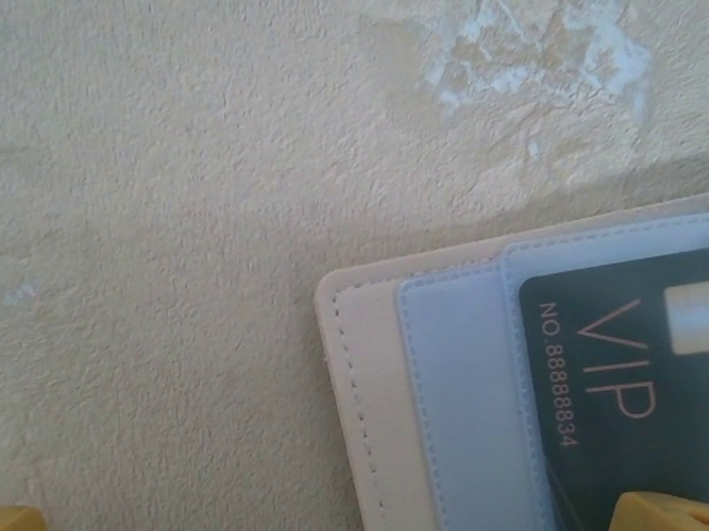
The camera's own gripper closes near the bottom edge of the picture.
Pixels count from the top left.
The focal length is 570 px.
Query: Is the fingertip distance to the dark credit card at (660, 353) shorter than 1 in?
Options: Yes | No
Result: No
